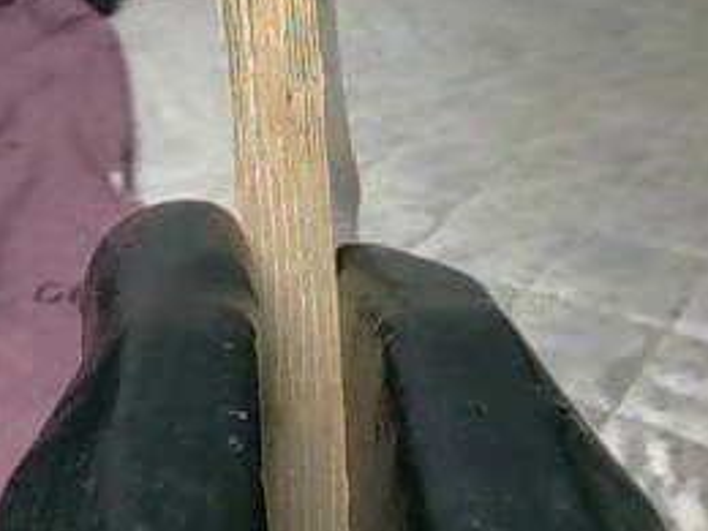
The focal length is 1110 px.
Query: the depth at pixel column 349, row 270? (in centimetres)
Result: 9
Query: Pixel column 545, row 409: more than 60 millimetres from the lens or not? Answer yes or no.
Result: yes
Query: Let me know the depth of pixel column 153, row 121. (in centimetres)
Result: 106
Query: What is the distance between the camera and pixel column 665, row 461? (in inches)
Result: 26
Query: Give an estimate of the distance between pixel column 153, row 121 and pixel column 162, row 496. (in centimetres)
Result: 103
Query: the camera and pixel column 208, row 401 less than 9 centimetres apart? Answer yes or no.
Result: yes
